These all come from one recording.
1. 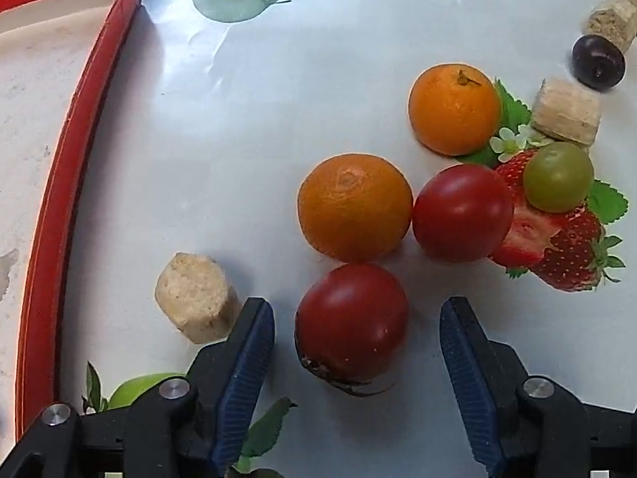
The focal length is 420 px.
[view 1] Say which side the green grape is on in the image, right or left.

right

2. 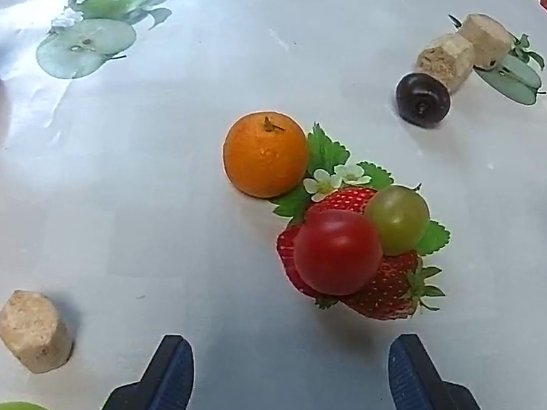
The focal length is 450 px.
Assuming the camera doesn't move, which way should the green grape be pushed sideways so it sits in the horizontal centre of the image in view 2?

left

